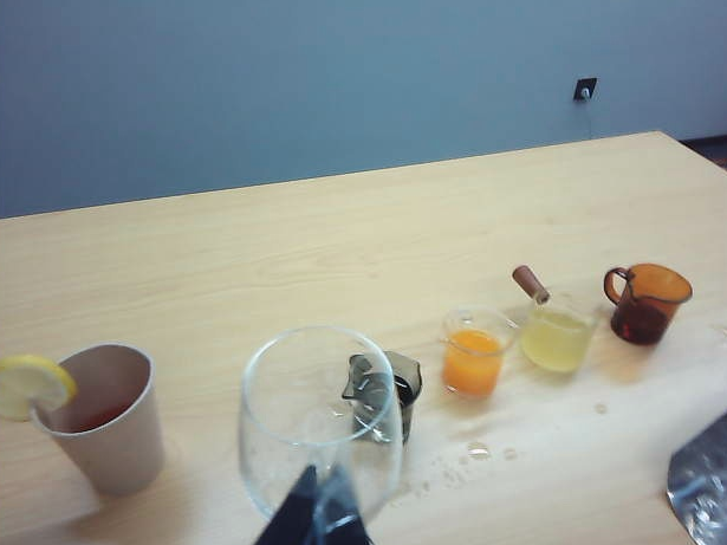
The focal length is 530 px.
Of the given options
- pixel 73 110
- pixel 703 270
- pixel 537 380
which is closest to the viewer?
pixel 537 380

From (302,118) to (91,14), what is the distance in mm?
609

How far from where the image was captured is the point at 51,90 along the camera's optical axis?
4.573 feet

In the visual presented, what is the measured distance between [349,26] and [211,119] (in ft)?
1.593

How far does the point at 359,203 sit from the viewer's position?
71.6 cm

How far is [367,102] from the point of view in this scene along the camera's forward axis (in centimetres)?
174.3

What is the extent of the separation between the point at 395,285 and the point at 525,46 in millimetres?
1630

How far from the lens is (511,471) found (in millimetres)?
418

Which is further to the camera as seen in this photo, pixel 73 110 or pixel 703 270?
pixel 73 110

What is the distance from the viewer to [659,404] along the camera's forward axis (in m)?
0.470

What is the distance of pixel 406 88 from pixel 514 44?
43.9 centimetres

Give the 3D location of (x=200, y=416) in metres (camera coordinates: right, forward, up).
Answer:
(-0.136, 0.452, -0.120)

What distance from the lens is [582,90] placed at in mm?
2122

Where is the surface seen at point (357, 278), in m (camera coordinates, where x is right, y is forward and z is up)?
(-0.007, 0.596, -0.007)

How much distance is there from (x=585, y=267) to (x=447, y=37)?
134.1cm

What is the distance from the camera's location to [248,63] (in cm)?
151.9

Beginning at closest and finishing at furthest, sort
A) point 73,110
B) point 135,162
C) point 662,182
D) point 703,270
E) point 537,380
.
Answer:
1. point 537,380
2. point 703,270
3. point 662,182
4. point 73,110
5. point 135,162

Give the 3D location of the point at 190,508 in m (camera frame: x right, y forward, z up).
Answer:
(-0.124, 0.391, -0.170)

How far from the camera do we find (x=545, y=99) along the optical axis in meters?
2.091

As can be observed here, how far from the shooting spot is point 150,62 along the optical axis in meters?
1.427

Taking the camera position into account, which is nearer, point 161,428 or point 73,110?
point 161,428

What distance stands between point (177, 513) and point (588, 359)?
37.8 centimetres

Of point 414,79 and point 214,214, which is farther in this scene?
point 414,79
